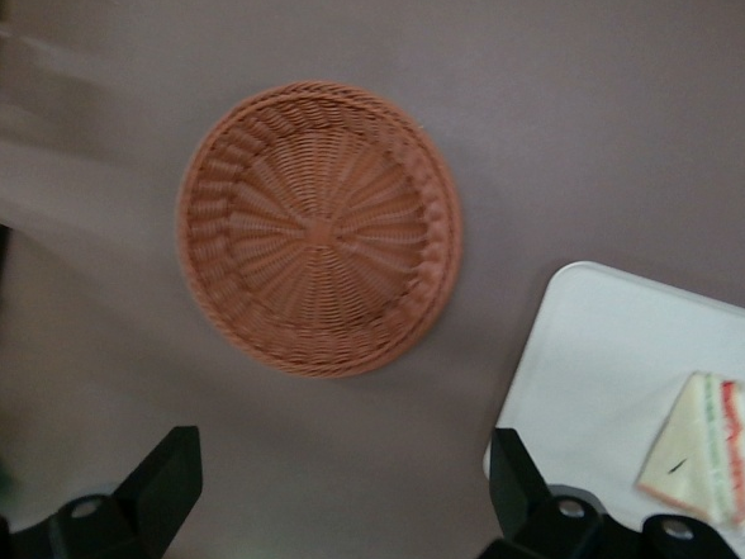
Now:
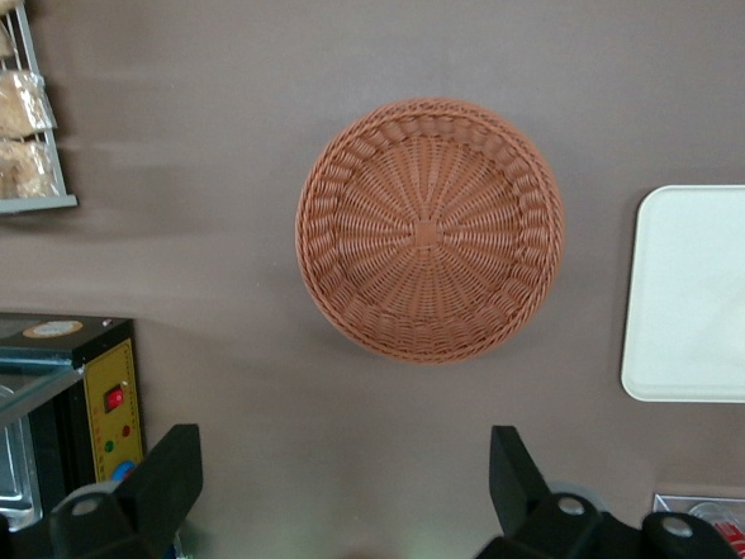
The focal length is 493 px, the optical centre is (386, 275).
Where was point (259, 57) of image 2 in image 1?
[209, 0]
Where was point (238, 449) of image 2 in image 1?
[75, 399]
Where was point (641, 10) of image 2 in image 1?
[610, 69]
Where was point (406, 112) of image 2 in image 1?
[325, 94]
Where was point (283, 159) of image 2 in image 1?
[204, 111]
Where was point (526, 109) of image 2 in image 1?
[463, 135]
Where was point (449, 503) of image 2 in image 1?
[271, 530]
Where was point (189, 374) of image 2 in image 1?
[49, 304]
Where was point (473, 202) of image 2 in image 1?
[379, 214]
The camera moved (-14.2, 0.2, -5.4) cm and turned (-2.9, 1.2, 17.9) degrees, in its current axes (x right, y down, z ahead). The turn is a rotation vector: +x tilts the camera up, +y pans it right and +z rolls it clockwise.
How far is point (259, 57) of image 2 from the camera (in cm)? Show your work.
In image 1: (209, 0)
Lens distortion: small
Corrected for the turn = (209, 0) rotated by (2.9, -1.2, -17.9) degrees = (109, 37)
Shift in x = 109 - 259 = -150 px
Pixels from centre = 109 - 386 = -277 px
Depth = (focal length · move right - pixels from centre · move ahead) / shift = (493 · (-14.2) - (-277) · (-5.4)) / (-150) = (-7000.6 - 1495.8) / (-150) = -8496.4 / (-150) = 56.6 cm
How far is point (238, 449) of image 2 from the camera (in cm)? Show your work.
In image 1: (75, 399)
Lens distortion: small
Corrected for the turn = (75, 399) rotated by (2.9, -1.2, -17.9) degrees = (115, 465)
Shift in x = 115 - 238 = -123 px
Pixels from centre = 115 - 386 = -271 px
Depth = (focal length · move right - pixels from centre · move ahead) / shift = (493 · (-14.2) - (-271) · (-5.4)) / (-123) = (-7000.6 - 1463.4) / (-123) = -8464 / (-123) = 68.8 cm
